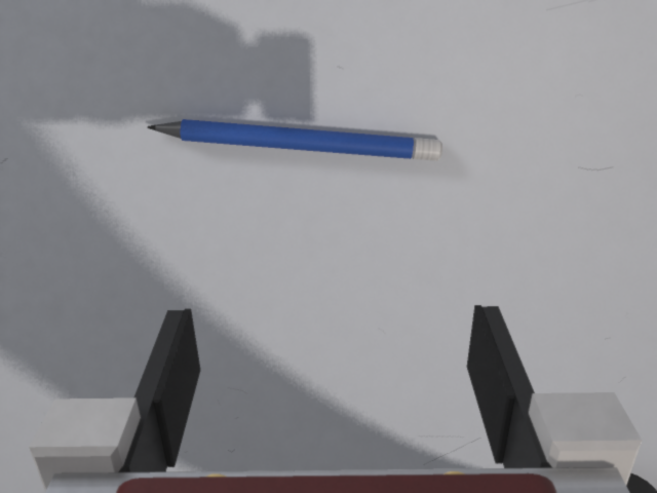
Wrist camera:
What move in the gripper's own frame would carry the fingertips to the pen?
1.0 cm to the left; 0.6 cm up; 11.0 cm forward

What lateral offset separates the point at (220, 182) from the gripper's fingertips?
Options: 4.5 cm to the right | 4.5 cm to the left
4.5 cm to the left

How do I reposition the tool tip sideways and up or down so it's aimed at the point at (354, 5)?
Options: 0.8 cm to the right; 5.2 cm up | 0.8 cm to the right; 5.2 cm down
0.8 cm to the right; 5.2 cm up

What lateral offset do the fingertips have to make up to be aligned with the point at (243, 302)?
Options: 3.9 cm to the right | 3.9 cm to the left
3.9 cm to the left

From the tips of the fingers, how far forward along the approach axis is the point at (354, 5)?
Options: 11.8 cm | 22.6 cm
11.8 cm

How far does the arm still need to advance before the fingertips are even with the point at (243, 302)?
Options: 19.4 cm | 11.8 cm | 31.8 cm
11.8 cm

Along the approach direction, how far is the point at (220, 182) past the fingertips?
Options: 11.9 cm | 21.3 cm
11.9 cm

